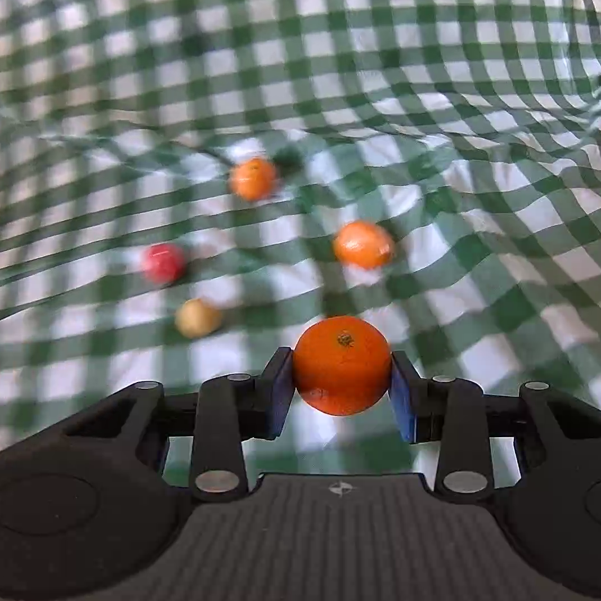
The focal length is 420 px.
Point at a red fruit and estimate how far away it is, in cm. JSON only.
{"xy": [163, 260], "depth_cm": 28.6}
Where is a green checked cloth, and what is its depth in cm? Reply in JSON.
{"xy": [453, 67], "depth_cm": 49.0}
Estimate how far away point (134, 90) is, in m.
0.422
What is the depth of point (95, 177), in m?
0.394
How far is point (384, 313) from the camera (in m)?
0.264
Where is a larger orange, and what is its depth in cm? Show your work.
Position in the image: (341, 359)
Endpoints: (342, 316), (342, 415)
Size in the image = 415 - 316 = 99 px
True size ≈ 3.1 cm
Distance from the camera = focal length × true size / size in the image = 420 × 3.1 / 99 = 13.2 cm
